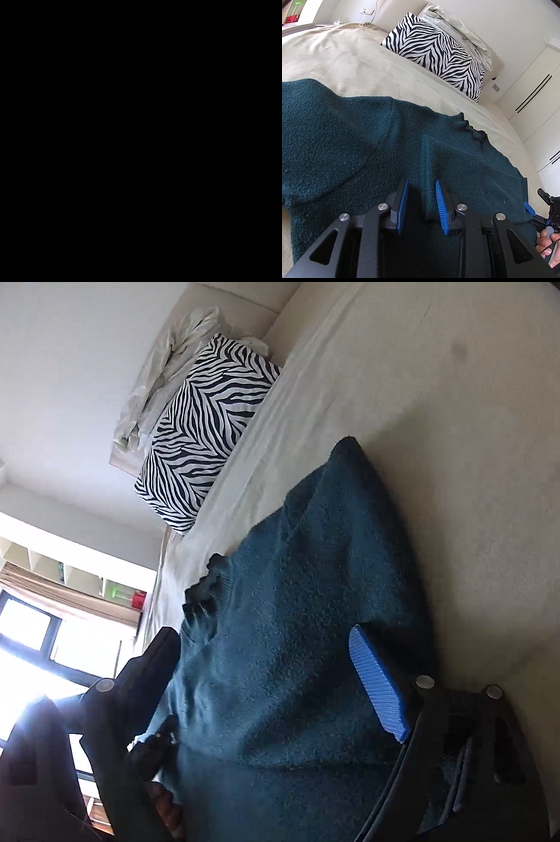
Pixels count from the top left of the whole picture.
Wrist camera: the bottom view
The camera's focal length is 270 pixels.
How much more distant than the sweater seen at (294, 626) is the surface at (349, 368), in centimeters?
about 4.6 centimeters
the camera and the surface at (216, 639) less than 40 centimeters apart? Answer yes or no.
yes
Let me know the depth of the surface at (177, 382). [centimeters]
about 62.5 centimeters
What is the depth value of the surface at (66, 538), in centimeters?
about 163.2 centimeters
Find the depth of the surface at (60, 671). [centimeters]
about 170.1 centimeters
